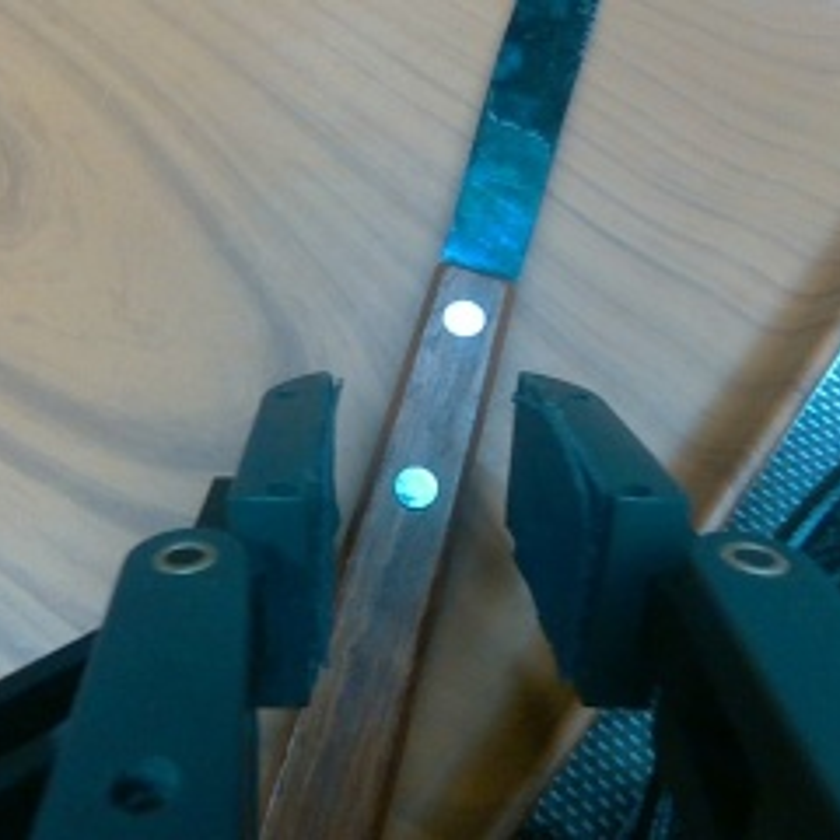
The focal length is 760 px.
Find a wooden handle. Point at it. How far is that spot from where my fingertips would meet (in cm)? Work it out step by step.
Where the fingertips would meet: at (422, 478), depth ≈ 11.2 cm
Wooden handle: at (330, 796), depth ≈ 9.1 cm
Ahead = object depth - fingertip depth = 9.1 - 11.2 = -2.1 cm
Right of the fingertips ≈ -1.3 cm
Down from the fingertips ≈ 3.7 cm
Total distance = √(ahead² + right² + down²) = √((-2.1)² + (-1.3)² + 3.7²) = 4.4 cm
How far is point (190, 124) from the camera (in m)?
0.14
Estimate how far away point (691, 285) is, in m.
0.13
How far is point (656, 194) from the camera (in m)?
0.13
